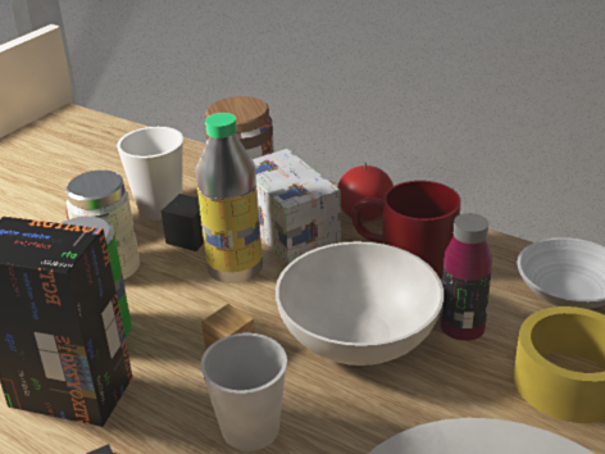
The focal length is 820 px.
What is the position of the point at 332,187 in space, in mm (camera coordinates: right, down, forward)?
(32, -43, 900)

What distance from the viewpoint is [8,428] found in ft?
2.362

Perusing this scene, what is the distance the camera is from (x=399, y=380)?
2.492ft

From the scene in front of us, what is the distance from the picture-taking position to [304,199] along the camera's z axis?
88.2 cm

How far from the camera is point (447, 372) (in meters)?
0.766

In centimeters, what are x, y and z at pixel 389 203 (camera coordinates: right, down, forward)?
(9.2, -2.6, 89.2)

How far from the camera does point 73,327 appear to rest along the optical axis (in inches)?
25.87

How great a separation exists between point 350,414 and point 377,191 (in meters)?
0.299

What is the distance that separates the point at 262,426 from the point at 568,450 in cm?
24.2

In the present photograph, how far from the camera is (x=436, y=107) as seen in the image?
2796mm

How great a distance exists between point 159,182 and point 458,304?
1.254ft

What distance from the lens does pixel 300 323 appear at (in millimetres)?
804

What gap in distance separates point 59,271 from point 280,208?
30.7 cm

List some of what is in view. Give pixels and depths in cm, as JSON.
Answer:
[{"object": "box", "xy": [295, 205], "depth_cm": 87.5}, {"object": "cup", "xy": [246, 369], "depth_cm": 71.4}, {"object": "bowl", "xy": [359, 302], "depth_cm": 84.4}, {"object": "block", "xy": [183, 222], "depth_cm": 92.2}]

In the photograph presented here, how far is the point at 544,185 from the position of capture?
2353 millimetres
